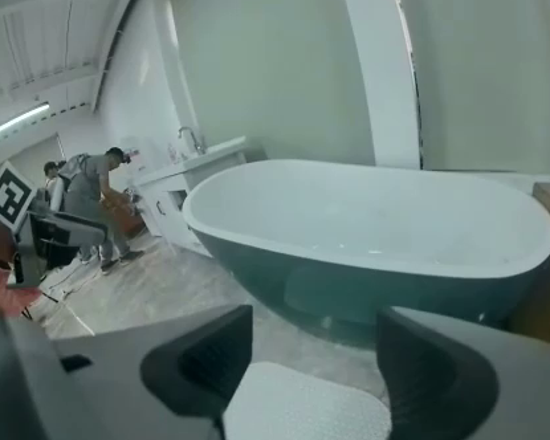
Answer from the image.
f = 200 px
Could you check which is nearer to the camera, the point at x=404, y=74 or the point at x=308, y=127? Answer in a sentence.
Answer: The nearer to the camera, of the point at x=404, y=74 and the point at x=308, y=127, is the point at x=404, y=74.
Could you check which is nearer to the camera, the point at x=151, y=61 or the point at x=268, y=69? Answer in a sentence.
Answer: The nearer to the camera, of the point at x=151, y=61 and the point at x=268, y=69, is the point at x=268, y=69.
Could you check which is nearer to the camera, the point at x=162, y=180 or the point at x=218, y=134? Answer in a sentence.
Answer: The nearer to the camera, of the point at x=162, y=180 and the point at x=218, y=134, is the point at x=162, y=180.
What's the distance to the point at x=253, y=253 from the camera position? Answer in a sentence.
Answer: In this image, the depth of the point at x=253, y=253 is roughly 519 mm.
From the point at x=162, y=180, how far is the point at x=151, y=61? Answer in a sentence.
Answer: From the point at x=162, y=180 to the point at x=151, y=61 it is 1326 mm.
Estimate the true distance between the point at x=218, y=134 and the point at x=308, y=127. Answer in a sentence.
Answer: A straight line from the point at x=218, y=134 to the point at x=308, y=127 would be 889 mm long.
